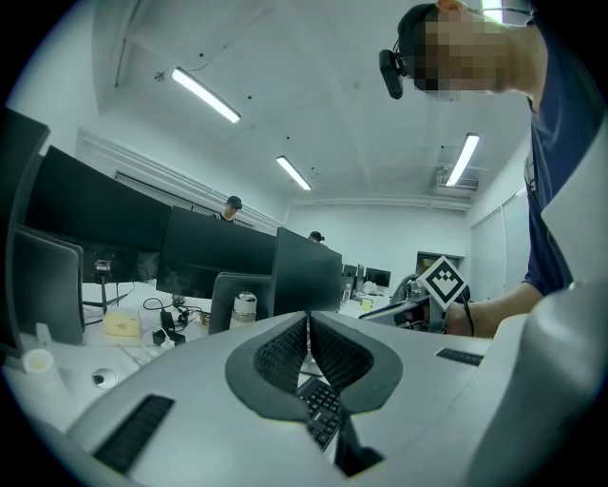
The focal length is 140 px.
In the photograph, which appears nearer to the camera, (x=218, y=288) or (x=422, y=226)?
(x=218, y=288)

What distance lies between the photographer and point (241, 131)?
2.368 metres

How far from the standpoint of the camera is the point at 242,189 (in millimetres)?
3234

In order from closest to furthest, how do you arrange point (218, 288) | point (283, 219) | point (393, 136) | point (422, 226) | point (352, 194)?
point (218, 288) < point (393, 136) < point (422, 226) < point (352, 194) < point (283, 219)

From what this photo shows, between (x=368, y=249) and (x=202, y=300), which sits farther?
(x=368, y=249)

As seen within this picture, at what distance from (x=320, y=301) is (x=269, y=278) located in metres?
0.248

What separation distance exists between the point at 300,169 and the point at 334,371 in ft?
13.147

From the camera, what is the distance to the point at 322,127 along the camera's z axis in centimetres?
219.3

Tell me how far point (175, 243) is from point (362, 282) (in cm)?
203.9

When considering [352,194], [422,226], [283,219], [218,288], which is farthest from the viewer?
[283,219]

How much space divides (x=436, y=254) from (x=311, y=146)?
3.692 metres

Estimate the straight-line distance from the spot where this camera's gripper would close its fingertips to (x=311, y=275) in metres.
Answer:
0.404

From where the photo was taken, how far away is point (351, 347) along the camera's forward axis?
64 mm

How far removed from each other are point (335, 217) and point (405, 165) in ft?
6.990

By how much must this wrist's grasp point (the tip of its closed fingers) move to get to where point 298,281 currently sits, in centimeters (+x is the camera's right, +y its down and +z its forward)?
(-2.3, 6.7, 33.5)

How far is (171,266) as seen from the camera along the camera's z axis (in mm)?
458

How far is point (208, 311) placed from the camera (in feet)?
1.952

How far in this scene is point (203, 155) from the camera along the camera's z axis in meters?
2.321

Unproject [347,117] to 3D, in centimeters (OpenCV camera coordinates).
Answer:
(72.2, -208.0, 186.7)

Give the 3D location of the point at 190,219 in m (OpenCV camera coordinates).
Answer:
(-0.478, -0.102, 0.512)

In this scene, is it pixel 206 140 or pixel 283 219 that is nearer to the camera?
pixel 206 140

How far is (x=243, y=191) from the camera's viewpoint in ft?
10.698

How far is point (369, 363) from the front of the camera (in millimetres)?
51

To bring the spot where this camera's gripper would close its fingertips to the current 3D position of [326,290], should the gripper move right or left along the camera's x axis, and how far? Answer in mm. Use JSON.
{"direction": "right", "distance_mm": 93}

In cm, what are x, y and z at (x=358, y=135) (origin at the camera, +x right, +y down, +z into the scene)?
(100.9, -197.3, 217.0)

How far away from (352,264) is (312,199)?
2.256 meters

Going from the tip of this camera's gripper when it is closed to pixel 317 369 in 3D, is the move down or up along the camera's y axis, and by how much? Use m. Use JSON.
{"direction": "down", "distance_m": 0.371}
